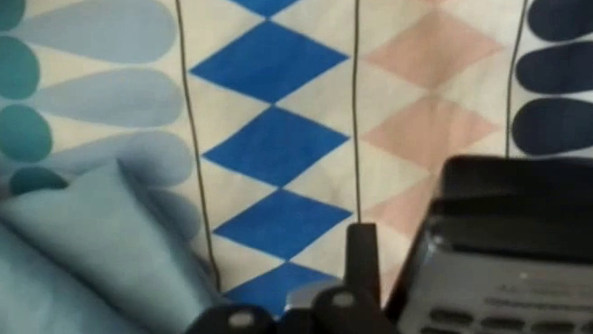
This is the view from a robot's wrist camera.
The depth of pixel <95, 317> is 20 cm.
The depth of the remote control at pixel <549, 281> is 11 cm.
The depth of pixel <588, 10> is 17 cm.
The depth of pixel <217, 202> is 20 cm.
